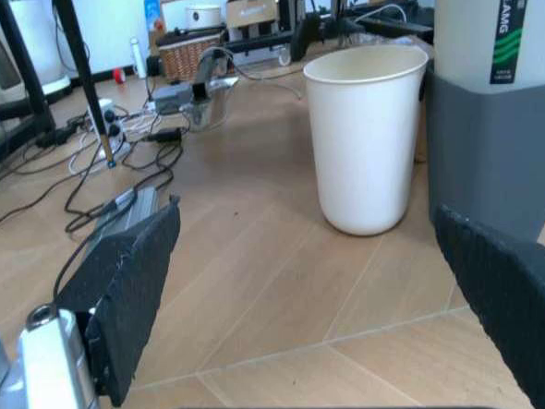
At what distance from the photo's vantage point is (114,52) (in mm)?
2432

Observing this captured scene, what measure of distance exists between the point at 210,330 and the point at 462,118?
47.6cm

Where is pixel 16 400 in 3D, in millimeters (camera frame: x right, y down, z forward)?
(-52, 30, 61)

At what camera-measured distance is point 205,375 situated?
0.452m

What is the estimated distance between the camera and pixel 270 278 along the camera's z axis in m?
0.576

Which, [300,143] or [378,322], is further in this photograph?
[300,143]

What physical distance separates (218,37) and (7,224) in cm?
139.4

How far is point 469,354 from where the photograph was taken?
406 millimetres

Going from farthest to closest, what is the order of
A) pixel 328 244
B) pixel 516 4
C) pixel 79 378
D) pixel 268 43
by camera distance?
pixel 268 43 → pixel 328 244 → pixel 516 4 → pixel 79 378

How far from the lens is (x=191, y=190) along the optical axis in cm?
88.4

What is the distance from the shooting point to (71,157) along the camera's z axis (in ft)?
4.100

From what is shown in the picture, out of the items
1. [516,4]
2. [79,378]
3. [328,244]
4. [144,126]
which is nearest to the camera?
[79,378]

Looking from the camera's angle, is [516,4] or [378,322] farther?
[378,322]

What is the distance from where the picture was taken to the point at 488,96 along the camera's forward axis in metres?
0.399

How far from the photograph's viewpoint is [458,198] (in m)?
0.496

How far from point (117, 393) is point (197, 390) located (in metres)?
0.399

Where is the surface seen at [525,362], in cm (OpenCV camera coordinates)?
(7.0, 3.3, 8.2)

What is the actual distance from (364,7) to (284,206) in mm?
1702

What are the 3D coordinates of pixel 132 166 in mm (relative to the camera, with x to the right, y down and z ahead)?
(-501, -102, 1076)

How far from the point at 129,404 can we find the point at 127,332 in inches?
17.34

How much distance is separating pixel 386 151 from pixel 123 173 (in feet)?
2.972

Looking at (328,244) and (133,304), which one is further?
(328,244)

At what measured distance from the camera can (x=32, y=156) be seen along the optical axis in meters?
1.314
